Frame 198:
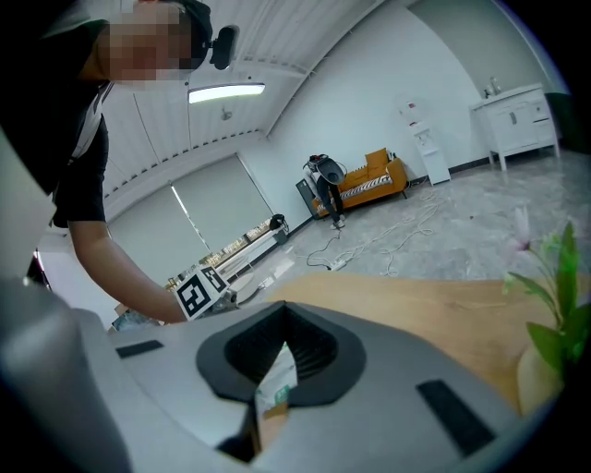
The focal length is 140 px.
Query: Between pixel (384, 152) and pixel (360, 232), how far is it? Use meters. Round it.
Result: approx. 1.5 m
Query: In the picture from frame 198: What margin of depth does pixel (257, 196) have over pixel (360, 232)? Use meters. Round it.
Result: approx. 1.8 m
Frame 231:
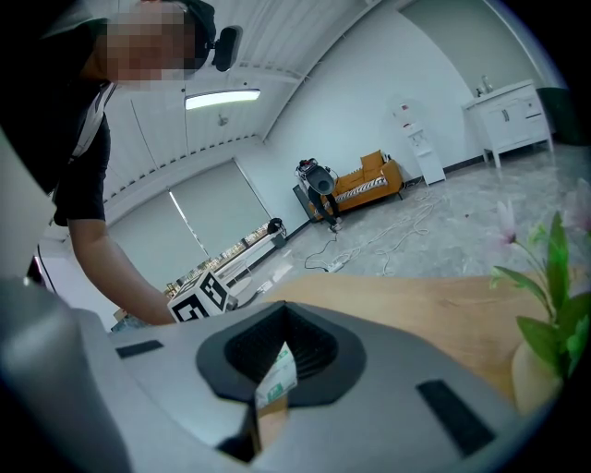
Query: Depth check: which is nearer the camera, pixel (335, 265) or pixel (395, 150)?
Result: pixel (335, 265)
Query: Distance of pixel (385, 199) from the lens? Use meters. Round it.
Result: approx. 2.0 m
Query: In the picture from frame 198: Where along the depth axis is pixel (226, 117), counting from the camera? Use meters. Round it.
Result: approx. 1.8 m
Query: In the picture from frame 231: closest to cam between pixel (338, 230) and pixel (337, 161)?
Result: pixel (338, 230)
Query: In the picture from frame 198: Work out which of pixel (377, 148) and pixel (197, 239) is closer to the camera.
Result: pixel (377, 148)
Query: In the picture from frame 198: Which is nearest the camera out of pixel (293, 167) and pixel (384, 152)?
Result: pixel (384, 152)
